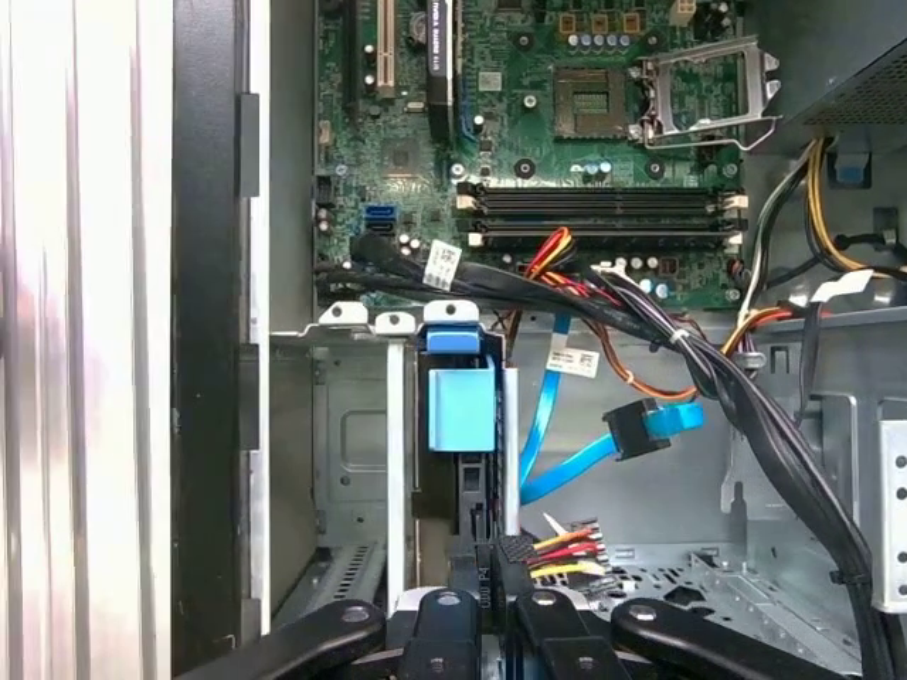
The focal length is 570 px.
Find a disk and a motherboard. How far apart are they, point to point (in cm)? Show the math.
Disk: pixel (462, 403), depth ≈ 18.0 cm
Motherboard: pixel (566, 128), depth ≈ 32.4 cm
Difference in the image plane ≈ 15.7 cm
Depth difference = 32.4 − 18.0 = 14.4 cm
Total distance = √(difference in the image plane² + depth difference²) = √(15.7² + 14.4²) = 21.3 cm
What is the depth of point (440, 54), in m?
0.26
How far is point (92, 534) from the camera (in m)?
0.34
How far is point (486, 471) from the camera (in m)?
0.19
